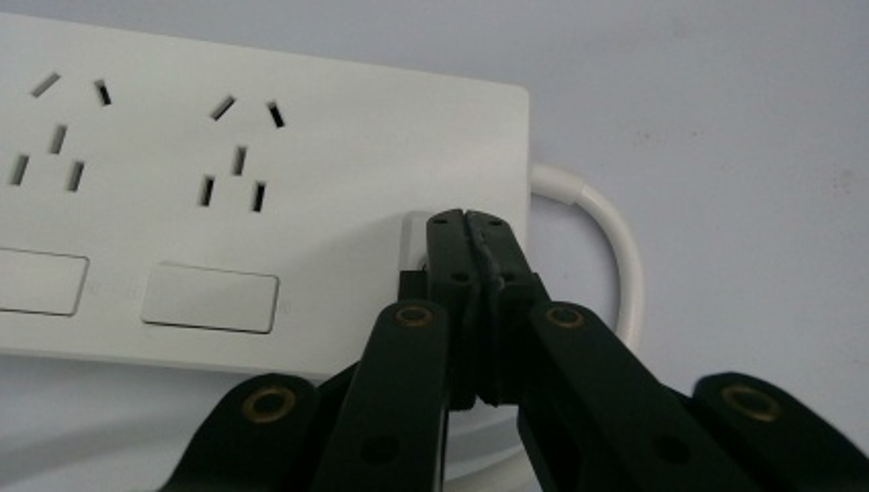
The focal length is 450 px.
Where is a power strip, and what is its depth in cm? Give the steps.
Position in the image: (228, 175)
Edges: (243, 369), (269, 52)
Size in the image = √((269 − 243)² + (369 − 52)²) = 318 px
Real size ≈ 8.4 cm
Distance from the camera = focal length × real size / size in the image = 450 × 8.4 / 318 = 11.9 cm
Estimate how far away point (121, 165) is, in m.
0.110
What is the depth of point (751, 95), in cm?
16.7
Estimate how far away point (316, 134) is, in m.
0.118
